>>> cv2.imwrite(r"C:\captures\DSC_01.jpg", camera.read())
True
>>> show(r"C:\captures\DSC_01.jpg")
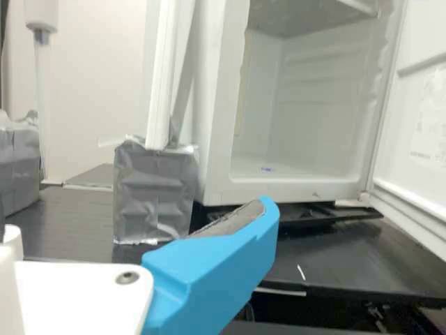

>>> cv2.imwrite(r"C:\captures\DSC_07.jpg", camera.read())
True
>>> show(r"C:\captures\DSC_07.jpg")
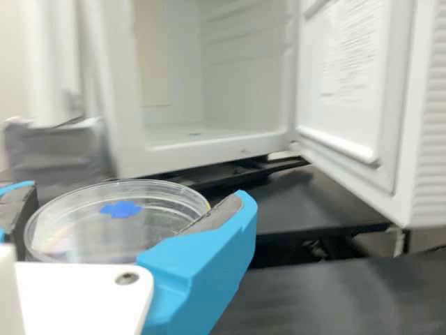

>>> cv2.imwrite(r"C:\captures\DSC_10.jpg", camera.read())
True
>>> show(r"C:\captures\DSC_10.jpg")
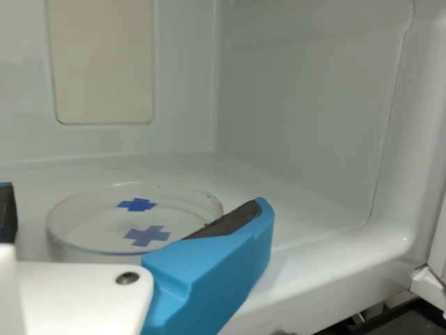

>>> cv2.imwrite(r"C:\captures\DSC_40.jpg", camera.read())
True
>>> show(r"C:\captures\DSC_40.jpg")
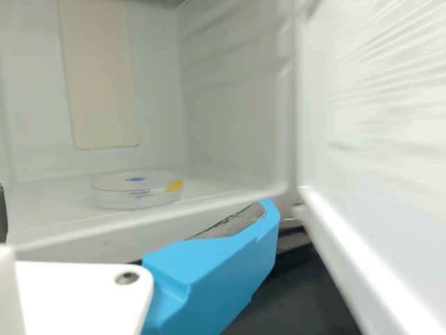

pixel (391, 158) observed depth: 5.3 inches.
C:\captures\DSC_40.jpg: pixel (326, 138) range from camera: 8.9 inches.
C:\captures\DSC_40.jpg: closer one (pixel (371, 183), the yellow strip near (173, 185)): Pixel (371, 183).
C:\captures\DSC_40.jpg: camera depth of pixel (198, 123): 20.2 inches.
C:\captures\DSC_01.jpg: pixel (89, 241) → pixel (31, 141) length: 7.0 inches.
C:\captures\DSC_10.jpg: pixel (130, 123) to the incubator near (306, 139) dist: 8.2 inches.
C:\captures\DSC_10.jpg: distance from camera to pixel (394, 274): 7.3 inches.
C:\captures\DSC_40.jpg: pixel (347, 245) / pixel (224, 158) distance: 11.6 inches.
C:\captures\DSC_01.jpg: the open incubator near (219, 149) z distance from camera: 15.0 inches.
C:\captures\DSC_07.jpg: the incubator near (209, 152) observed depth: 17.3 inches.
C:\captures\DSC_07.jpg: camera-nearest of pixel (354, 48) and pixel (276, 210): Pixel (354, 48).
